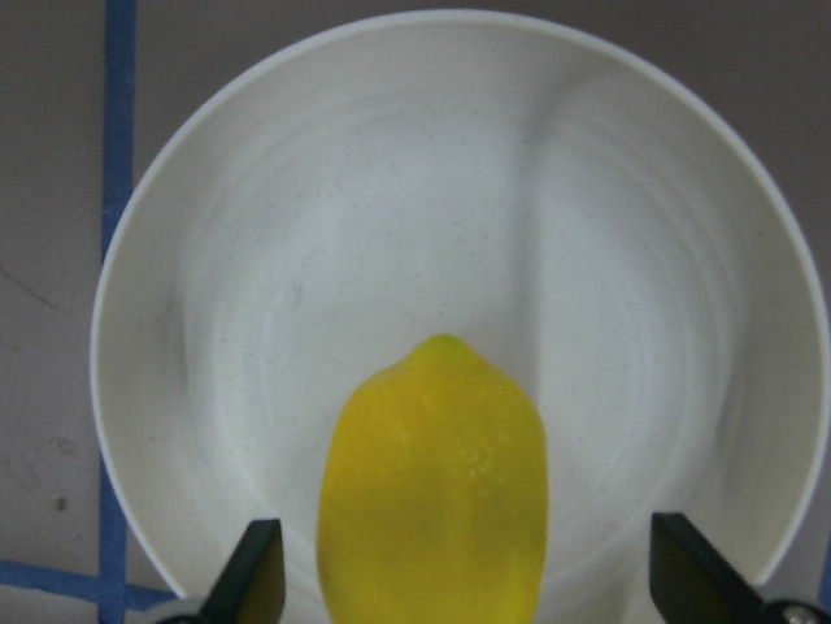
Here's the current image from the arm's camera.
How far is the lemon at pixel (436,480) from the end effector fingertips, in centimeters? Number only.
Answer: 3.4
